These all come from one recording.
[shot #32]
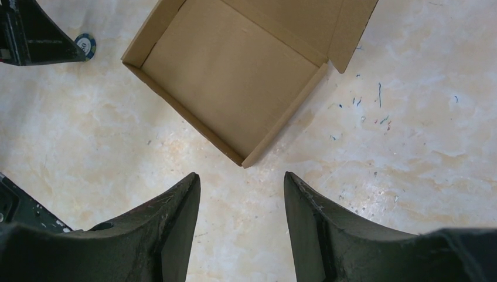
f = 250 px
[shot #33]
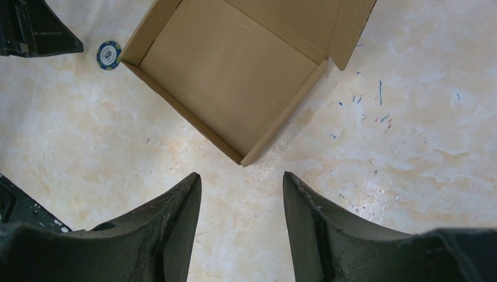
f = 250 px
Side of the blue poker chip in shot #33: left.
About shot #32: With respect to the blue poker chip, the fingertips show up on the right side of the frame.
